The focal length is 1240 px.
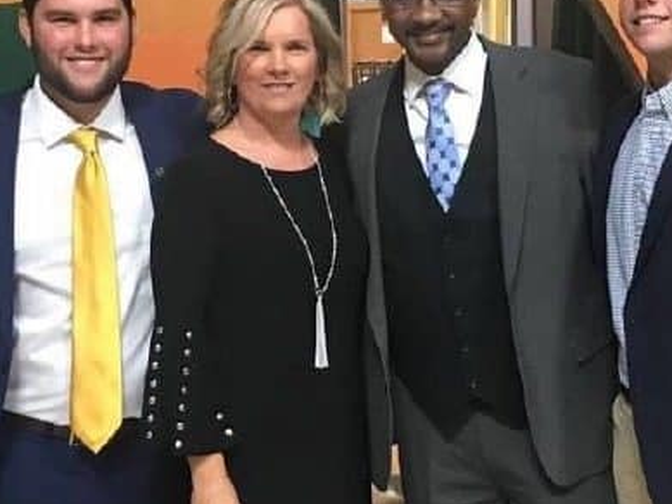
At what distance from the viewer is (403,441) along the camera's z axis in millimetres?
1993

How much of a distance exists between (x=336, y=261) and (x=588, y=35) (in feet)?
4.55

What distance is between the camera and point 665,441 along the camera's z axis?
173 cm

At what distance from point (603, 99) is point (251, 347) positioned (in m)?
0.70

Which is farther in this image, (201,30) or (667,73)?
(201,30)

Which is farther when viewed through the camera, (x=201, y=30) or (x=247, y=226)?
(x=201, y=30)

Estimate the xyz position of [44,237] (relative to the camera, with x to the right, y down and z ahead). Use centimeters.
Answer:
(-42, -2, 179)

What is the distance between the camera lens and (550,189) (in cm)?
187

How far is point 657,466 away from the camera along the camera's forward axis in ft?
5.70

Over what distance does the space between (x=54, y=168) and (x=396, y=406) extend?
653 mm

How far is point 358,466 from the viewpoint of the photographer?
1857 millimetres

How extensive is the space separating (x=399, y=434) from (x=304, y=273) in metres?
0.38

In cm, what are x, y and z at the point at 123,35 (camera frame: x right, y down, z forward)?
(-31, -32, 182)

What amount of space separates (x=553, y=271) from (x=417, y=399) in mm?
295

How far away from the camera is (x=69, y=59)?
178 cm

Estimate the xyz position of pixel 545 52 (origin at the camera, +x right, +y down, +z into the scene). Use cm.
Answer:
(33, -31, 197)

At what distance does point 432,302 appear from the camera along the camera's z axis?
6.18 ft

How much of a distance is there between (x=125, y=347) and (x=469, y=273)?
0.52m

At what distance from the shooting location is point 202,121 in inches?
76.7

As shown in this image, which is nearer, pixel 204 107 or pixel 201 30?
pixel 204 107

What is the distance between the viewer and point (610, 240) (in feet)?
5.93
